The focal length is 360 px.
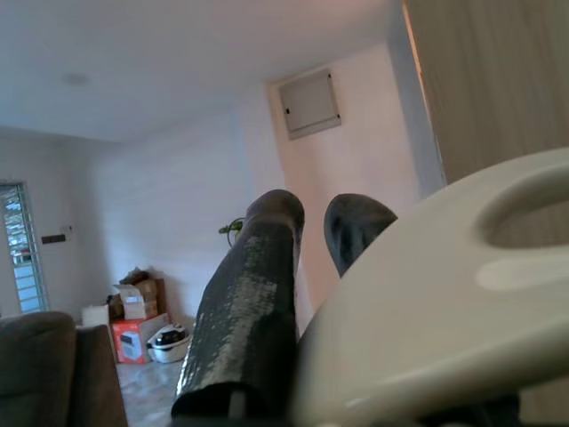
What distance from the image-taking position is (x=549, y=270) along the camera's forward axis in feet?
0.199

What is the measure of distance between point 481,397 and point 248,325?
0.057 meters

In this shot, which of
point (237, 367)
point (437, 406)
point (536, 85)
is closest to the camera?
point (437, 406)

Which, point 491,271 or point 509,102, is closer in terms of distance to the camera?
point 491,271

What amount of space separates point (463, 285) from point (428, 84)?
0.934 m

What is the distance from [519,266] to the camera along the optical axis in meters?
0.065

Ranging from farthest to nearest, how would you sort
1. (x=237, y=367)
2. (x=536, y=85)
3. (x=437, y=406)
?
(x=536, y=85)
(x=237, y=367)
(x=437, y=406)

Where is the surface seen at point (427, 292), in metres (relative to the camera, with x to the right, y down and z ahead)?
(0.029, 0.017, 0.074)

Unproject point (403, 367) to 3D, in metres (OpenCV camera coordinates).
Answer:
(0.022, 0.029, 0.066)

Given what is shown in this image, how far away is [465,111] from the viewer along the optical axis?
0.856 metres

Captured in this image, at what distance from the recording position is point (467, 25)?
0.871 m

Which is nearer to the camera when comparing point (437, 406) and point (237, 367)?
point (437, 406)

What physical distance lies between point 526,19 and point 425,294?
105.1cm

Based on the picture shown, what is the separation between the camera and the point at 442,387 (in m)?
0.061

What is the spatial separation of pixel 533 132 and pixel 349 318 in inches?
38.77

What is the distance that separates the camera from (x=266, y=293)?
0.373 ft

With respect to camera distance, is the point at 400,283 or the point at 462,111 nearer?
the point at 400,283

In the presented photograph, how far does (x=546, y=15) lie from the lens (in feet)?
2.736

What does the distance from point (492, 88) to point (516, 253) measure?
0.970 metres

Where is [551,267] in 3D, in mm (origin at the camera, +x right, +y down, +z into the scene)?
(45, 10, 61)

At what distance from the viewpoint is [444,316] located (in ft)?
0.221

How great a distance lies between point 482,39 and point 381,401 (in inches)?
40.42

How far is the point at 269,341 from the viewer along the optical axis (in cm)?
9.5
